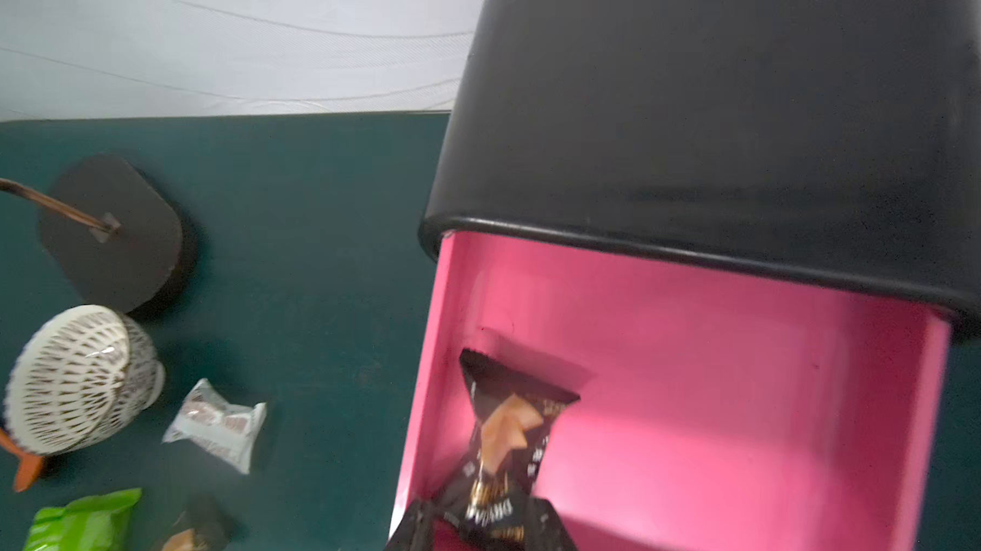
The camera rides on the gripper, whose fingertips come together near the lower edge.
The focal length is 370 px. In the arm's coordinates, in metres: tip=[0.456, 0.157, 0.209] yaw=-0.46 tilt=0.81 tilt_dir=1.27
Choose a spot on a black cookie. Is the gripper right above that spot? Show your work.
Black cookie: pixel (508, 446)
Where the gripper would land: (492, 498)
Gap right in the picture: about 0.009 m
Gap up in the picture: about 0.021 m
Picture right, in the arm's axes = (cos(yaw), sin(yaw)) = (cos(-0.46), sin(-0.46)) = (0.896, -0.444)
Picture up, in the arm's axes = (-sin(yaw), cos(yaw)) = (0.444, 0.896)
Move = gap right * picture right + gap up * picture up = 0.009 * (0.896, -0.444) + 0.021 * (0.444, 0.896) = (0.017, 0.015) m
Goal = tip + move = (0.456, 0.157) + (0.017, 0.015) = (0.473, 0.172) m
Distance to move = sqrt(0.017^2 + 0.015^2) = 0.023 m
Lined up (within 0.02 m)? 0.023 >= 0.02, so no
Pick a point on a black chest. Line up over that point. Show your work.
Black chest: pixel (698, 114)
Where the gripper would land: (492, 498)
Gap right in the picture: about 0.086 m
Gap up in the picture: about 0.134 m
Picture right, in the arm's axes = (cos(yaw), sin(yaw)) = (cos(-0.46), sin(-0.46)) = (0.896, -0.444)
Picture up, in the arm's axes = (-sin(yaw), cos(yaw)) = (0.444, 0.896)
Move = gap right * picture right + gap up * picture up = 0.086 * (0.896, -0.444) + 0.134 * (0.444, 0.896) = (0.137, 0.082) m
Goal = tip + move = (0.456, 0.157) + (0.137, 0.082) = (0.593, 0.239) m
Distance to move = sqrt(0.137^2 + 0.082^2) = 0.160 m
Already lined up (within 0.02 m)? 0.160 >= 0.02, so no
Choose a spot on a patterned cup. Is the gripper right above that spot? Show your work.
Patterned cup: pixel (79, 378)
Where the gripper would land: (492, 498)
Gap right in the picture: about -0.367 m
Gap up in the picture: about 0.072 m
Picture right, in the arm's axes = (cos(yaw), sin(yaw)) = (cos(-0.46), sin(-0.46)) = (0.896, -0.444)
Picture up, in the arm's axes = (-sin(yaw), cos(yaw)) = (0.444, 0.896)
Move = gap right * picture right + gap up * picture up = -0.367 * (0.896, -0.444) + 0.072 * (0.444, 0.896) = (-0.297, 0.227) m
Goal = tip + move = (0.456, 0.157) + (-0.297, 0.227) = (0.159, 0.384) m
Distance to move = sqrt((-0.297)^2 + 0.227^2) = 0.374 m
Lined up (within 0.02 m)? 0.374 >= 0.02, so no
